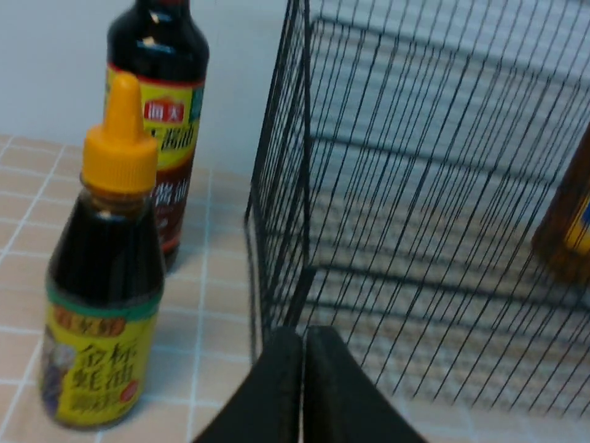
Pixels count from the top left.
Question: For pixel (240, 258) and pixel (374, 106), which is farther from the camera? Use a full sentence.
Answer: Of pixel (240, 258) and pixel (374, 106), the camera is farther from pixel (374, 106).

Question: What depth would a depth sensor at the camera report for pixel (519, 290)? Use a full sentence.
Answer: In camera coordinates, pixel (519, 290) has a depth of 55.2 centimeters.

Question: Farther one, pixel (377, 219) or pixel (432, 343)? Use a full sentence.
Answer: Comparing how far pixel (377, 219) and pixel (432, 343) are from the camera, the farther is pixel (377, 219).

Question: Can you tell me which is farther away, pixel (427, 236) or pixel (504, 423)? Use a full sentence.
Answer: Checking pixel (427, 236) against pixel (504, 423), the farther from the camera turns out to be pixel (427, 236).

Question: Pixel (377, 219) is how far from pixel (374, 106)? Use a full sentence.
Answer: Measured in 3D, the distance from pixel (374, 106) to pixel (377, 219) is 12.1 centimeters.

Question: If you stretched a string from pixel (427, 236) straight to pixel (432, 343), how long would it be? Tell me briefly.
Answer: Straight-line distance, pixel (427, 236) to pixel (432, 343): 17.9 centimeters.

